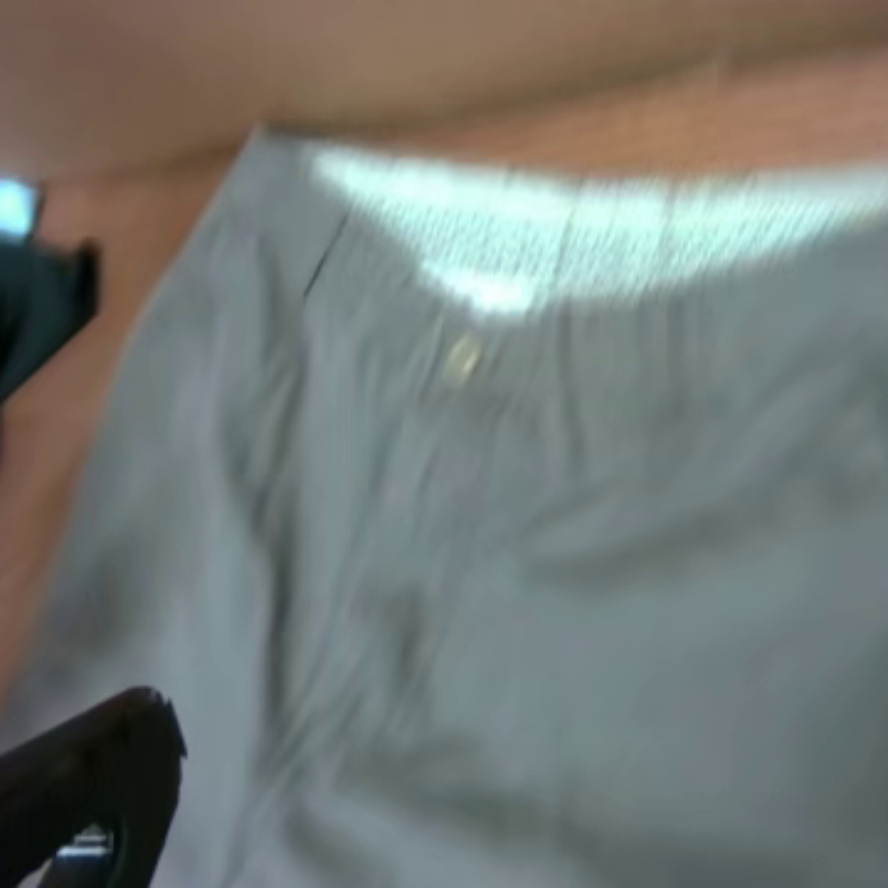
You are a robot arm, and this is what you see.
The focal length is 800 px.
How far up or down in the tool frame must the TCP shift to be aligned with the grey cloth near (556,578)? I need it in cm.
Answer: Down: 10.7 centimeters
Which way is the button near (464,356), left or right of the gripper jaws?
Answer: Left
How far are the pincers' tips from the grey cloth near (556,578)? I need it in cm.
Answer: 21.8 centimeters
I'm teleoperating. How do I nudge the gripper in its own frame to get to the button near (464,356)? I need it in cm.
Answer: Left: 4.1 centimeters, down: 4.3 centimeters and forward: 26.7 centimeters
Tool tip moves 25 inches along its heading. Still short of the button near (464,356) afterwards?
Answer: No
